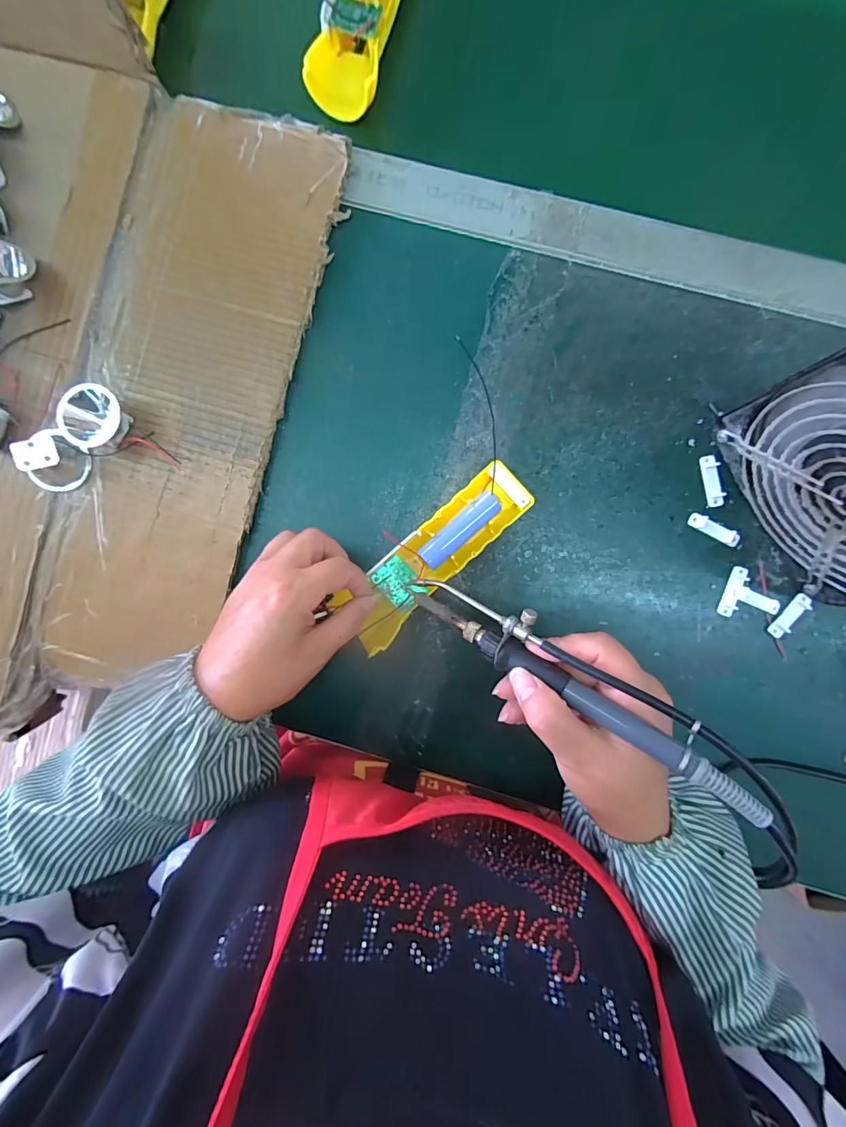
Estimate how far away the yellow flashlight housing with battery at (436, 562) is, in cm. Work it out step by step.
Edges: (357, 636), (517, 478)
Physical span across the line of sight ≈ 15.7 cm
Span in the image = √((517 − 357)² + (636 − 478)²) = 225 px
Focal length ≈ 430 px
Distance = focal length × physical span / span in the image = 430 × 15.7 / 225 = 30.0 cm
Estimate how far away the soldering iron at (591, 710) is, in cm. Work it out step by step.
Edges: (433, 581), (795, 880)
Physical span across the line of sight ≈ 24.6 cm
Span in the image = √((795 − 433)² + (880 − 581)²) = 470 px
Distance = focal length × physical span / span in the image = 430 × 24.6 / 470 = 22.5 cm
